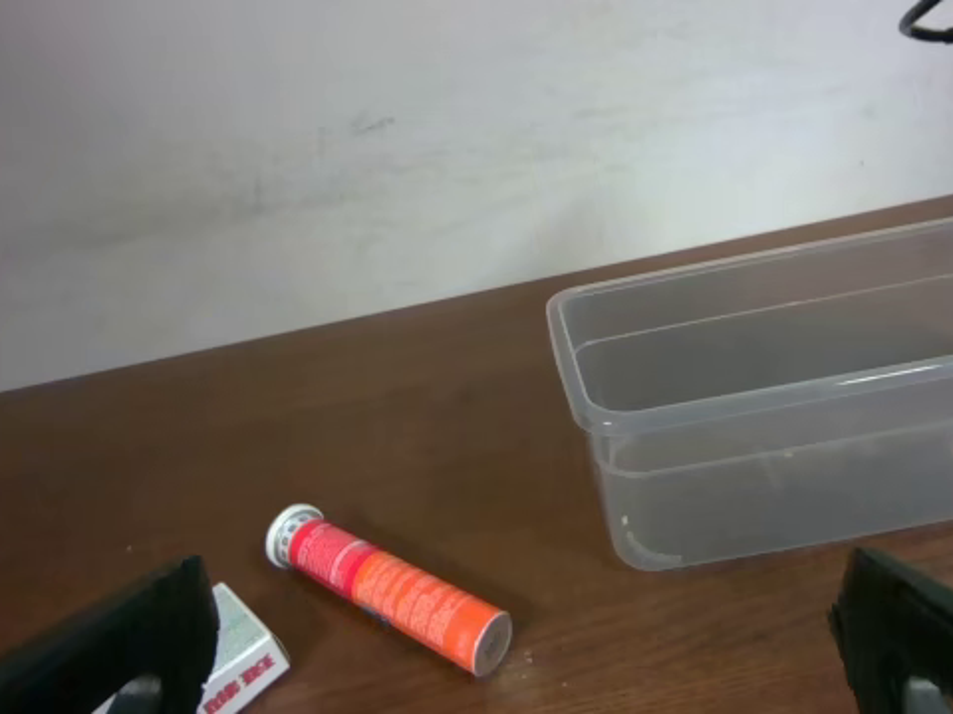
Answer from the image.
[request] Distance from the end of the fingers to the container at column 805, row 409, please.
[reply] about 7.6 inches
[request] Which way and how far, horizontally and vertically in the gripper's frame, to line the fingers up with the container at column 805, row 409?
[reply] right 4.2 inches and down 2.3 inches
